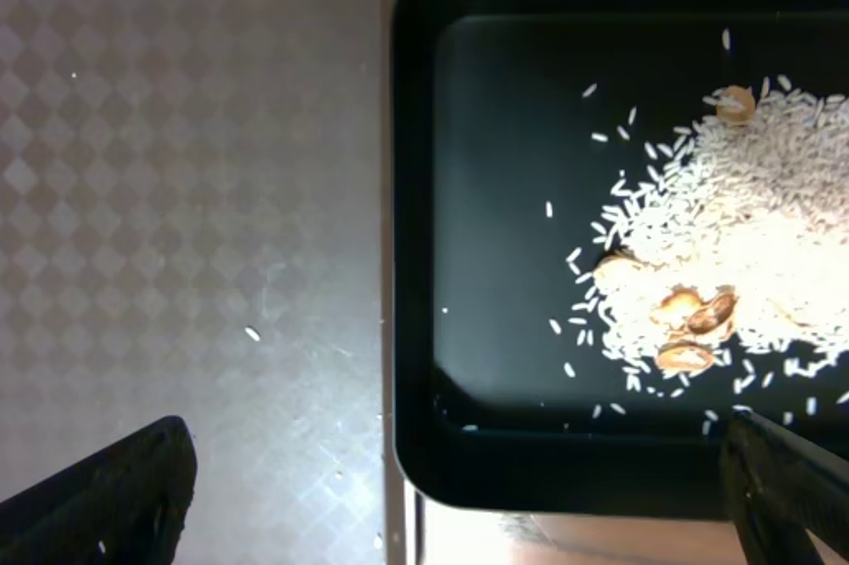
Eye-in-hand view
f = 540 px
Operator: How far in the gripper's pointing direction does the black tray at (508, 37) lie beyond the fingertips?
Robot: roughly 0.147 meters
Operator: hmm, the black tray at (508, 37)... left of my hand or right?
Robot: right
